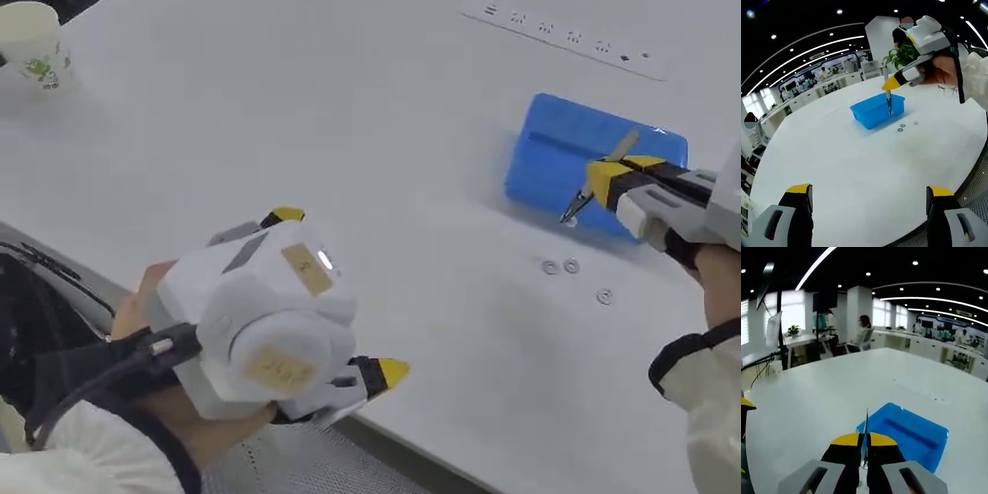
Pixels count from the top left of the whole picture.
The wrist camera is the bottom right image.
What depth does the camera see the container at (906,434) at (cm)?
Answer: 24.0 centimetres.
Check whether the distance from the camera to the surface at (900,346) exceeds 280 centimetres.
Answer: Yes.
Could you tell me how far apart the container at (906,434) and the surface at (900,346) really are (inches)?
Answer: 150.0 inches.
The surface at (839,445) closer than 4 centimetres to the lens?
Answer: No.
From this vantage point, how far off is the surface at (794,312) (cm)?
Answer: 351.6 centimetres.
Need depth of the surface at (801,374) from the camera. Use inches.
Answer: 21.2 inches.
